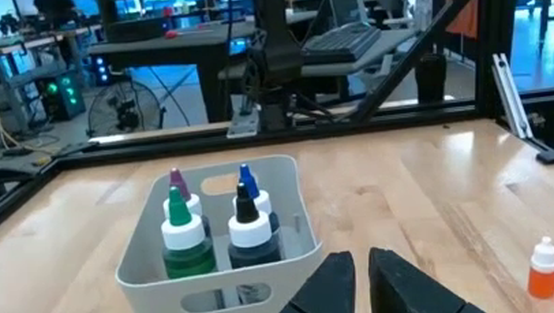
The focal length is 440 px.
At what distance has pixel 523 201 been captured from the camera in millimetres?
455

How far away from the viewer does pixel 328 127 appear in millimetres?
749

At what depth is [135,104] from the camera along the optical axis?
3466 millimetres

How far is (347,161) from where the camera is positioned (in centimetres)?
63.3

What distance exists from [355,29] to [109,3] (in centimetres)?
68.4

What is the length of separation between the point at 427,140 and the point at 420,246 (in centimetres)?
30.3

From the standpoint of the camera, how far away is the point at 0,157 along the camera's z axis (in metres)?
3.812

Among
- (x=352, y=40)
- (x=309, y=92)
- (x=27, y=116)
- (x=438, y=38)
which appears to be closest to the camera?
(x=438, y=38)

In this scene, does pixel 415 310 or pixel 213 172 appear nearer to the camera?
pixel 415 310

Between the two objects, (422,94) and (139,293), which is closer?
(139,293)

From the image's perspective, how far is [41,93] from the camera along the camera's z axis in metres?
4.508

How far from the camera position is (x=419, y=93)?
825 millimetres

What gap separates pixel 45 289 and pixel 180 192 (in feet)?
0.752

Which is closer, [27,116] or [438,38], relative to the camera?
[438,38]

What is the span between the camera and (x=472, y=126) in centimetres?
70.6

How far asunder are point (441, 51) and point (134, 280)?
683 millimetres

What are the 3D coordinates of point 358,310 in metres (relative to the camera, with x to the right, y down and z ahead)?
(0.065, 0.123, 0.341)

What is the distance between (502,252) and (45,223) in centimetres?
53.7

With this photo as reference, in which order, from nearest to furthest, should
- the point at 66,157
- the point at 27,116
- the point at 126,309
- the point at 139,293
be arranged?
the point at 139,293 < the point at 126,309 < the point at 66,157 < the point at 27,116

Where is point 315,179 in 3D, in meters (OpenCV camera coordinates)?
(0.053, 0.032, 0.591)

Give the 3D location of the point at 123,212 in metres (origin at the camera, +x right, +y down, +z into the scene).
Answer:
(-0.196, 0.073, 0.583)

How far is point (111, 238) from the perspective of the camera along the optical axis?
518mm

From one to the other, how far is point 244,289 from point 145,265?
8.6 cm
